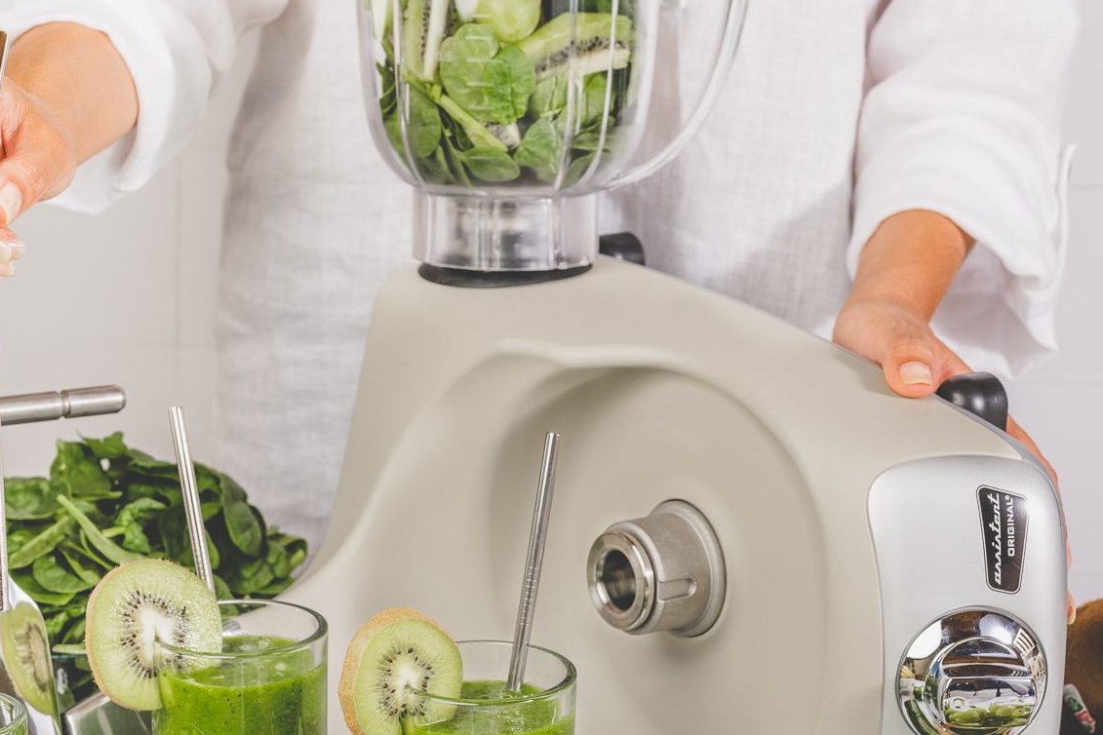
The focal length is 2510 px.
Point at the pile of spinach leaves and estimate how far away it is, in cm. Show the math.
Location: (127, 527)
Opposite edges: (8, 532), (303, 541)
Apparent span = √((303 − 8)² + (541 − 532)²) = 295 px
True span ≈ 13.6 cm
Distance from the camera = focal length × true span / apparent span = 2510 × 13.6 / 295 = 115.7 cm
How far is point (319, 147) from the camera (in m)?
1.364
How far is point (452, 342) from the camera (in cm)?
108.2
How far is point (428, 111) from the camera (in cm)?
104.8
